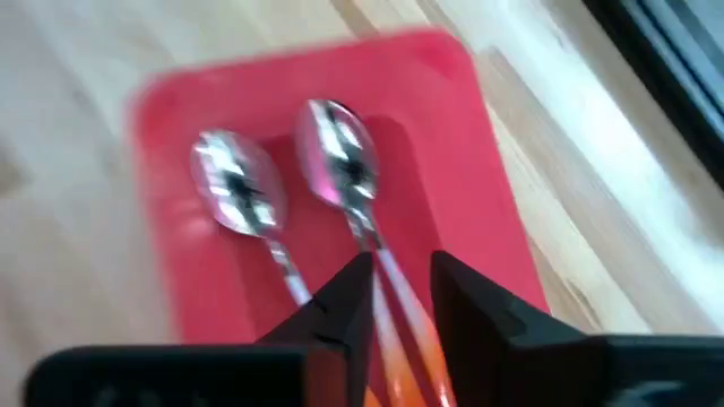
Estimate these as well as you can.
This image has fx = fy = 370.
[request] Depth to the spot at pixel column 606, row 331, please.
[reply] Approx. 0.210 metres
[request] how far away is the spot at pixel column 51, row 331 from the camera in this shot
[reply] Approx. 0.169 metres
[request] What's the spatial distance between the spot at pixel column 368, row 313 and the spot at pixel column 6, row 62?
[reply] Approx. 0.224 metres
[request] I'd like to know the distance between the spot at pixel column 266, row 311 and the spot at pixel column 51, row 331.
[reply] Approx. 0.098 metres
